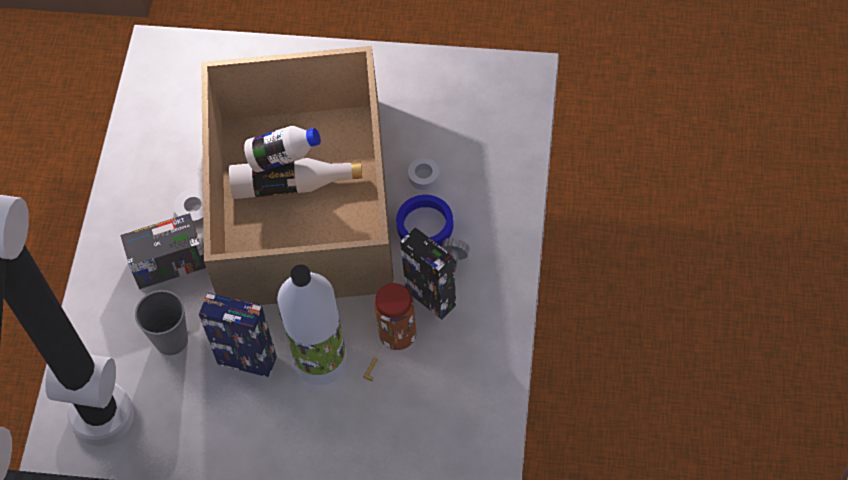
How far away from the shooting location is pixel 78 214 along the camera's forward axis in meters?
3.554

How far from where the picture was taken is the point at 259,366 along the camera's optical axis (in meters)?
2.521

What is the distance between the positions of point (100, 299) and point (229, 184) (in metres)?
0.309

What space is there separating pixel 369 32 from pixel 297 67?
3.646 feet

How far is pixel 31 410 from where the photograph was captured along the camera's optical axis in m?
3.313

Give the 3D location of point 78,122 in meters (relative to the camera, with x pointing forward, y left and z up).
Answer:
(3.682, 0.833, 0.283)

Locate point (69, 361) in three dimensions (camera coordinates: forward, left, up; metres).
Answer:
(2.274, 0.527, -0.181)

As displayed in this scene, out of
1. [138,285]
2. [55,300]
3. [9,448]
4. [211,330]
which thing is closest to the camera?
[9,448]

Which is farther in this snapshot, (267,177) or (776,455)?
(776,455)

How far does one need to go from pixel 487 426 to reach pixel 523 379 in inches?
4.05

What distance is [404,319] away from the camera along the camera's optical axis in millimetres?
2473

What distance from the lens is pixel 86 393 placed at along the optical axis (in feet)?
7.739

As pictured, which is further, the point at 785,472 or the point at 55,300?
the point at 785,472

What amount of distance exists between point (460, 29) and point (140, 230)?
1.393 meters

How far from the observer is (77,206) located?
11.696 feet

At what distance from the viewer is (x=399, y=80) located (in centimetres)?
284.2

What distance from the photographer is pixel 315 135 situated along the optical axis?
2620mm
